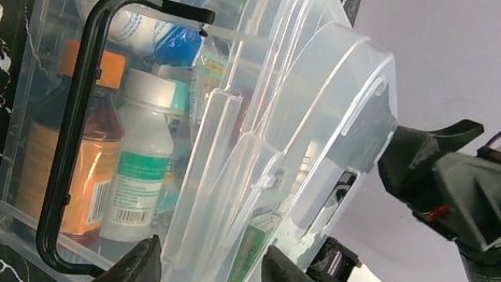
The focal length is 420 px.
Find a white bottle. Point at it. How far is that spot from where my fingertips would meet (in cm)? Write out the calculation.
Where the fingertips would meet: at (209, 248), depth ≈ 14.9 cm
White bottle: at (147, 94), depth ≈ 19.0 cm
Ahead = object depth - fingertip depth = 19.0 - 14.9 = 4.1 cm
Right of the fingertips ≈ -2.8 cm
Down from the fingertips ≈ -6.4 cm
Straight-line distance = √(ahead² + right² + down²) = √(4.1² + (-2.8)² + (-6.4)²) = 8.1 cm
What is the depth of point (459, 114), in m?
0.722
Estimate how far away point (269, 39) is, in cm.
13.3
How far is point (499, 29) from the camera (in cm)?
65.2
